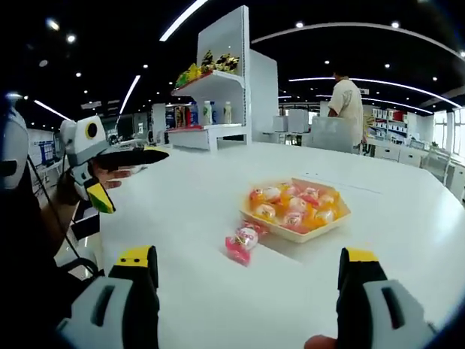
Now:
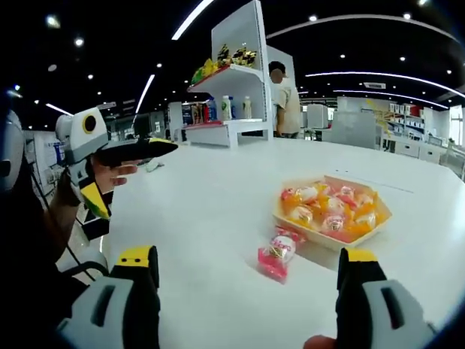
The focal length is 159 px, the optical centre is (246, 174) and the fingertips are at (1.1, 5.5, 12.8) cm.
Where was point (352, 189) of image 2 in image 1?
[316, 190]
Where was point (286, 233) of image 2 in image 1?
[250, 226]
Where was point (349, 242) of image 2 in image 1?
[304, 233]
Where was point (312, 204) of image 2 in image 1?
[277, 202]
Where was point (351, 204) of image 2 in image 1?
[314, 203]
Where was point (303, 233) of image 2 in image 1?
[265, 226]
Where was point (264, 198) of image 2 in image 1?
[234, 196]
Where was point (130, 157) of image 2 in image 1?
[126, 163]
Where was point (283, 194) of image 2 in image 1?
[251, 194]
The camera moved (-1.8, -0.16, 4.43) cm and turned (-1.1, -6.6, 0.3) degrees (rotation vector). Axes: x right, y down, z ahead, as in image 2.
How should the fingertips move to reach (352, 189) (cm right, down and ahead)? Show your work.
In image 1: (316, 190)
Lens distortion: too large to triangulate
Depth by eye: about 26.4 cm
Right of the camera: about 21.0 cm
Down from the camera: about 3.2 cm
Offset = (right, down, depth) - fingertips = (21.0, 3.2, 26.4) - (1.1, 5.5, 12.8) = (19.9, -2.3, 13.6) cm
Is that point where the fingertips would close? no
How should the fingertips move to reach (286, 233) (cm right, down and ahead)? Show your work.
In image 1: (250, 226)
Lens distortion: too large to triangulate
Depth by eye: about 18.8 cm
Right of the camera: about 5.1 cm
Down from the camera: about 7.6 cm
Offset = (right, down, depth) - fingertips = (5.1, 7.6, 18.8) - (1.1, 5.5, 12.8) = (4.0, 2.1, 6.0) cm
Is that point where the fingertips would close? no
